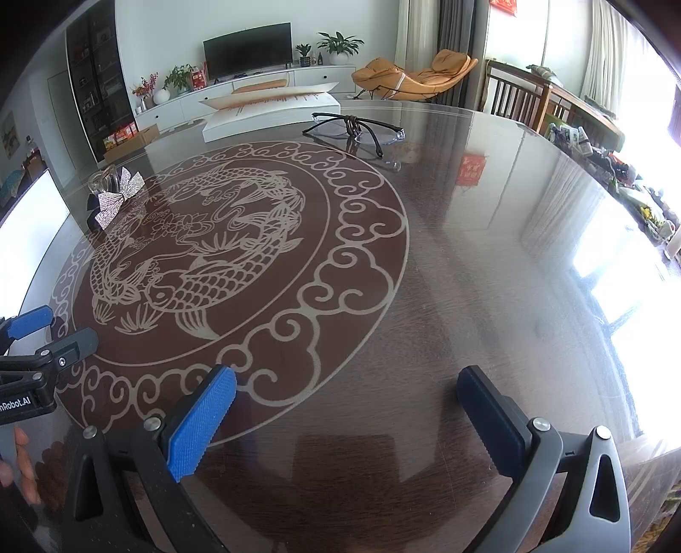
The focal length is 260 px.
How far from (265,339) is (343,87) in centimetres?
281.6

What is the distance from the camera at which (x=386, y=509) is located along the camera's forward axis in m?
0.079

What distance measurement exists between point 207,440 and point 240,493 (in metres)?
0.031

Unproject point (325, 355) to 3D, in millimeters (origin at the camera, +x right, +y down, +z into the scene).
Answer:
(-9, 30, 122)

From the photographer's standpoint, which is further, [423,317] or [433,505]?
[423,317]

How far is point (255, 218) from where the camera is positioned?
0.183 m

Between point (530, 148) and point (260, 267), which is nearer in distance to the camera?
point (260, 267)

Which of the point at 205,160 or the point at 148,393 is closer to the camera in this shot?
the point at 148,393

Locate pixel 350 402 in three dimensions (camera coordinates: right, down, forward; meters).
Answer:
(0.002, 0.048, 0.109)

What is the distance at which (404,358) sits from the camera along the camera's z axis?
12.1cm

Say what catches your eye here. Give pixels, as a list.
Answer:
- glasses (358, 130)
- cluttered side table (605, 158)

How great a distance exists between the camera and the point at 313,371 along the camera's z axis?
11.7 cm

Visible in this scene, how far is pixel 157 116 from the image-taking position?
5.832ft

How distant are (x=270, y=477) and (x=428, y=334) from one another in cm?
10.2

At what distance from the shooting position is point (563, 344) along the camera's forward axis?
119mm

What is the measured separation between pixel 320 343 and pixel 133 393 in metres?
0.113

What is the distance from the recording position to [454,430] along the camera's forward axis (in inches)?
3.88

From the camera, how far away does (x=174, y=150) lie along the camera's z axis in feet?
1.001
